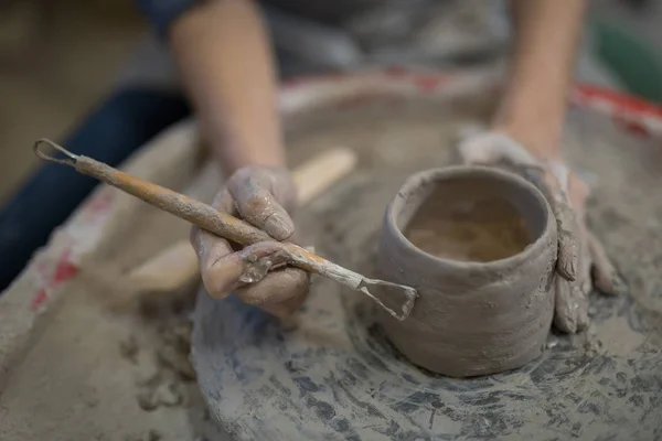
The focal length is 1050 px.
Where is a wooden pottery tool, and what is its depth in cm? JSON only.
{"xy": [232, 228], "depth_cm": 48.5}
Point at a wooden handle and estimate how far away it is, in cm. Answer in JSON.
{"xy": [183, 254], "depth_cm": 61.2}
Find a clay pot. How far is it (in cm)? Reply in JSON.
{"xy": [471, 277], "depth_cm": 47.1}
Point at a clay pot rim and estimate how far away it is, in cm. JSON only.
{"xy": [459, 172], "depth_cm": 52.6}
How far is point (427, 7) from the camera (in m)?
0.806
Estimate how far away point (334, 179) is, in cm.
66.1
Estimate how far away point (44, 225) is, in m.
0.684
